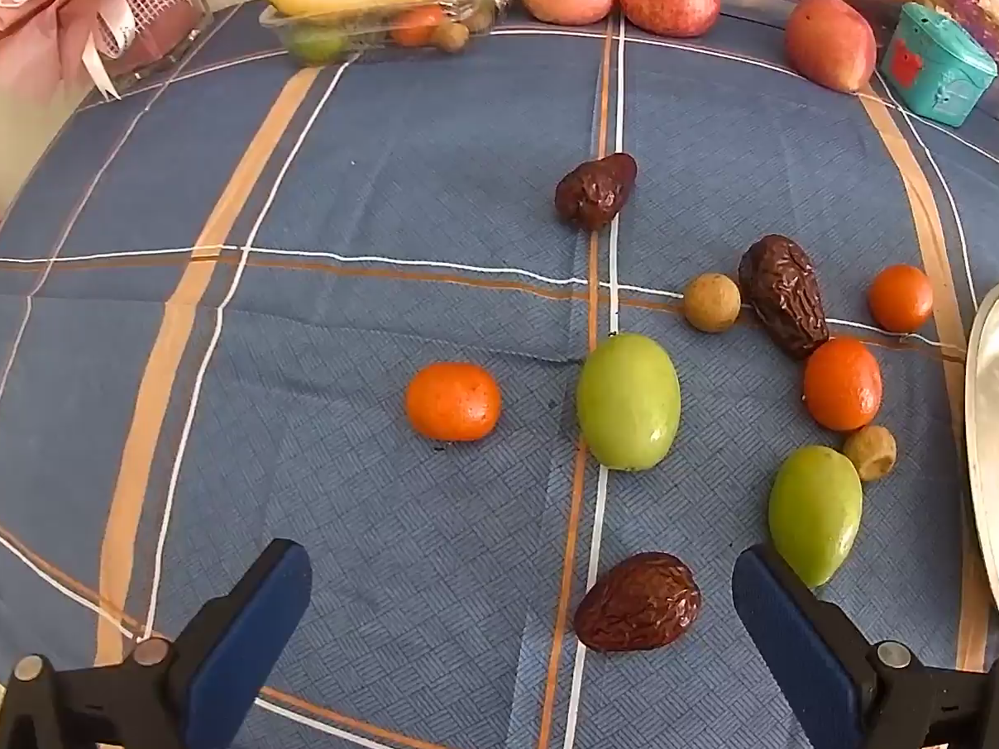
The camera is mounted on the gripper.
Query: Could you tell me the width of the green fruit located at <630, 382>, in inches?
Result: Roughly 1.5 in
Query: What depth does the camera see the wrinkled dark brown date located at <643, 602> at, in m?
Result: Roughly 0.155 m
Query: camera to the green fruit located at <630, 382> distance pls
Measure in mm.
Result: Roughly 175 mm
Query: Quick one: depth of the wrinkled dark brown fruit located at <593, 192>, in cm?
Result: Roughly 21.4 cm
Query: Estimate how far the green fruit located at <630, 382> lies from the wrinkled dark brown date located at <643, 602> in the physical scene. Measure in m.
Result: Roughly 0.076 m
